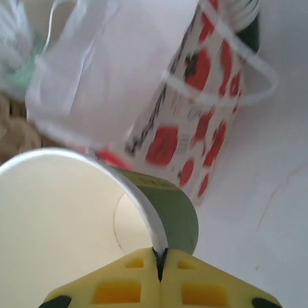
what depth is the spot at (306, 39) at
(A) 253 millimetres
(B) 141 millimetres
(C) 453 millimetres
C
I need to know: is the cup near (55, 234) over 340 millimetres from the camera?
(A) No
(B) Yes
A
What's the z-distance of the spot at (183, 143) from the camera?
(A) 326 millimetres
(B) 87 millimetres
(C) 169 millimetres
A
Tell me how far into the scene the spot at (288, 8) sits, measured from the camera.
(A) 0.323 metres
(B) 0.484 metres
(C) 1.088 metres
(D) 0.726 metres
B
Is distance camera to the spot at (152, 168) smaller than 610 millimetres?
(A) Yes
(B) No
A
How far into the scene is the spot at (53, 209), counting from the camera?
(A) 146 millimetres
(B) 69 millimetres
A
